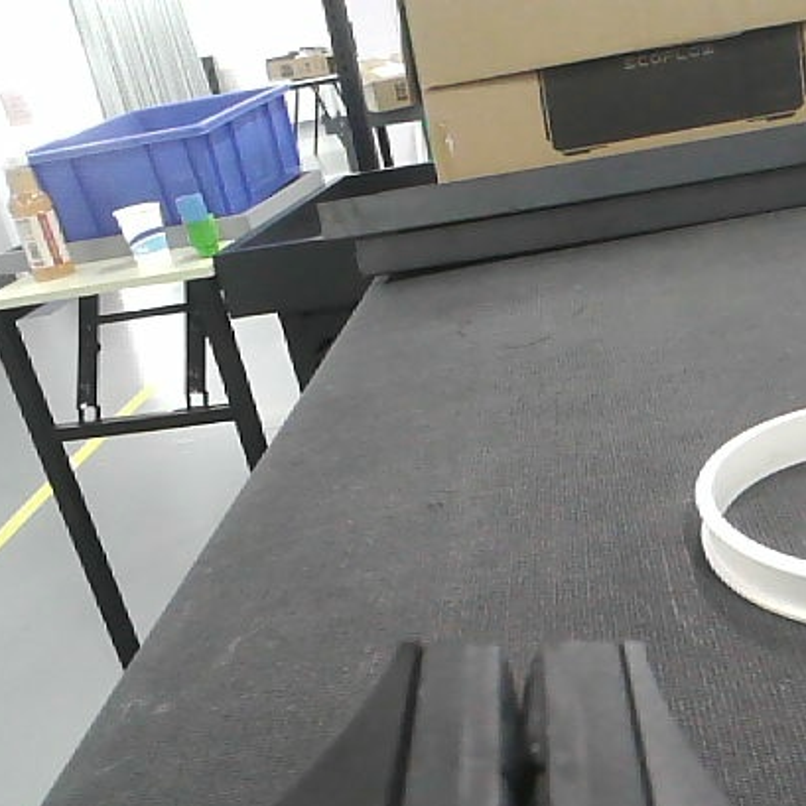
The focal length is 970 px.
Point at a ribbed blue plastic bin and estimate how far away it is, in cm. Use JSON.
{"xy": [170, 142], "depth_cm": 164.8}
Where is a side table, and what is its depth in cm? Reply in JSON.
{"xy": [91, 286], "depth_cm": 158.5}
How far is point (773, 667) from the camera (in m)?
0.34
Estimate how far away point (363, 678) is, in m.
0.38
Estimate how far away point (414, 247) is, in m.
1.01
